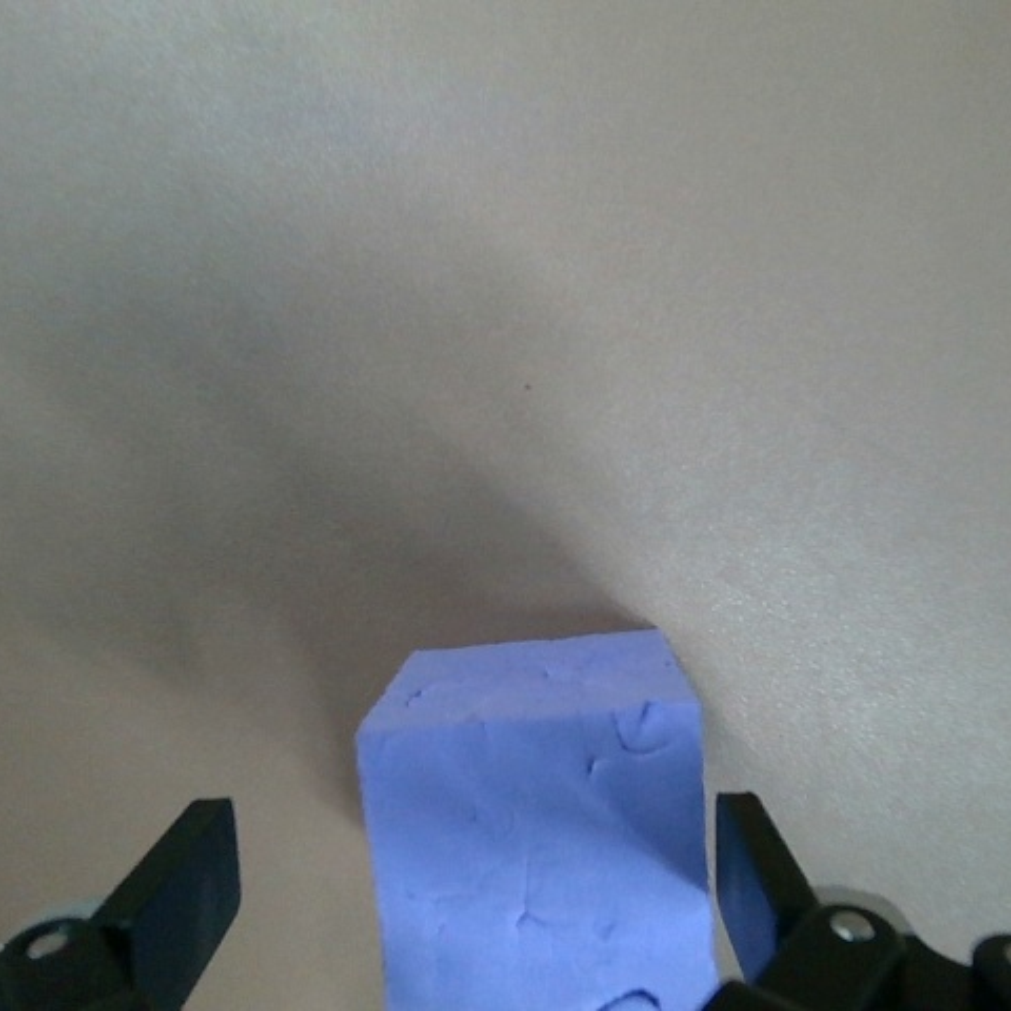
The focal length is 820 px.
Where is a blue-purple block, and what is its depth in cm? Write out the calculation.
Location: (533, 769)
Endpoints: (369, 839), (704, 818)
Apparent size = sqrt((704 - 369)**2 + (839 - 818)**2) = 336 px
Real size ~ 5.9 cm
Distance from the camera = focal length * real size / apparent size = 820 * 5.9 / 336 = 14.4 cm
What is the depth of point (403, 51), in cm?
19.0
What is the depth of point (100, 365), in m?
0.197
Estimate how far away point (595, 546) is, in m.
0.198
